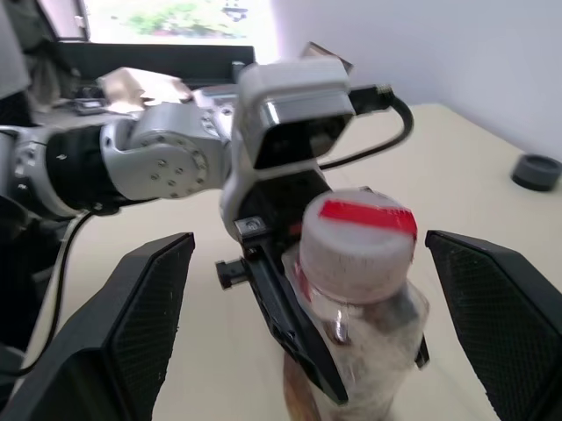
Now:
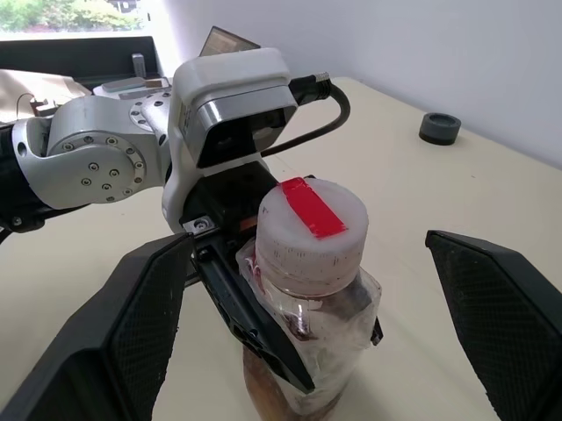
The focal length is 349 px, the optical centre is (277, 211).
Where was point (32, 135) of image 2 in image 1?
[119, 132]
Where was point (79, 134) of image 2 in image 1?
[154, 134]
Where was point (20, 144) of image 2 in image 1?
[108, 139]
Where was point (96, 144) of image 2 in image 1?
[166, 144]
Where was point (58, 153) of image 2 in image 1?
[135, 149]
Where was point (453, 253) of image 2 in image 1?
on the gripper
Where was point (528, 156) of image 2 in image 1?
out of view
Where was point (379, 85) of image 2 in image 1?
[475, 116]
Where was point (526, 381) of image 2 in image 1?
on the gripper
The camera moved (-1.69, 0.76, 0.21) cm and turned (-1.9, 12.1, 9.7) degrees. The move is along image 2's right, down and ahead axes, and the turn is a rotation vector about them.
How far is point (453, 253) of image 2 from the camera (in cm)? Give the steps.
In image 1: it moves with the camera, so can't triangulate
Depth by eye: about 9.0 cm
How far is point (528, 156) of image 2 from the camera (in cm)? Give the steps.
In image 1: out of view, so can't triangulate
Depth by eye: about 58.5 cm
